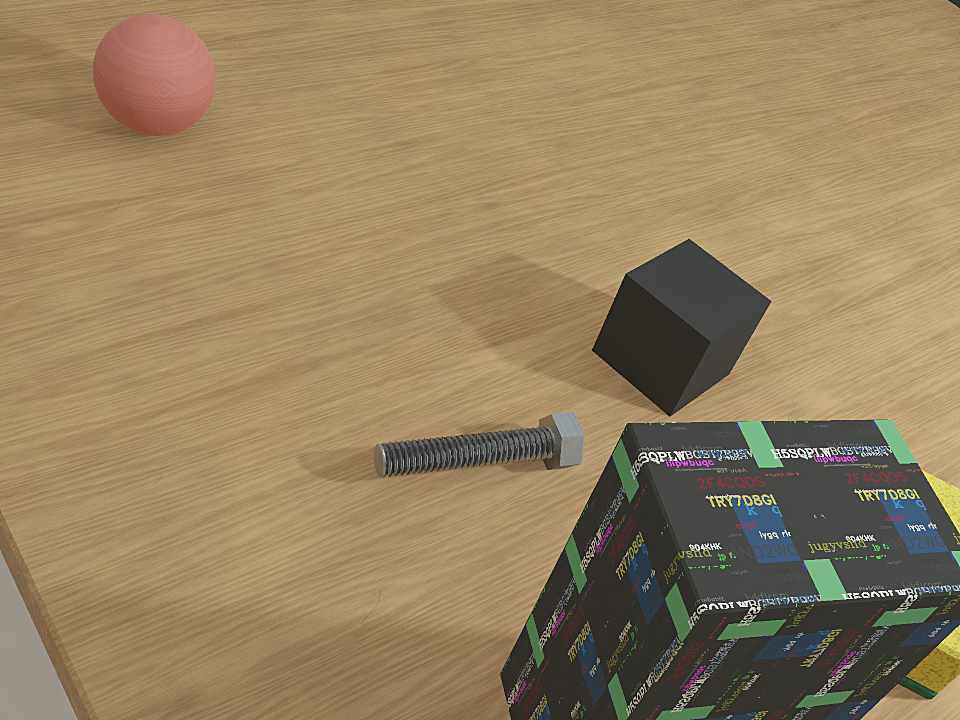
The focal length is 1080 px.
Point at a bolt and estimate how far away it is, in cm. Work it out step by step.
Location: (487, 448)
Edge pixels: (375, 467), (584, 437)
Size in pixels = √((584 - 375)² + (467 - 437)²) = 211 px
Physical size ≈ 10.0 cm
Distance from the camera = focal length · physical size / size in pixels = 1080 · 10.0 / 211 = 51.2 cm
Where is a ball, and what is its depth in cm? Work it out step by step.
Location: (154, 75)
Edge pixels: (93, 75), (214, 75)
Size in pixels = 214 - 93 = 121 px
Physical size ≈ 6.4 cm
Distance from the camera = focal length · physical size / size in pixels = 1080 · 6.4 / 121 = 57.1 cm
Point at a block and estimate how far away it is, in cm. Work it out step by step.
Location: (679, 325)
Edge pixels: (632, 383), (722, 264)
Size in pixels = √((722 - 632)² + (383 - 264)²) = 149 px
Physical size ≈ 7.9 cm
Distance from the camera = focal length · physical size / size in pixels = 1080 · 7.9 / 149 = 57.3 cm
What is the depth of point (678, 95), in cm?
80.9
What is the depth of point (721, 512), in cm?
31.2
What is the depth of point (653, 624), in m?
0.312
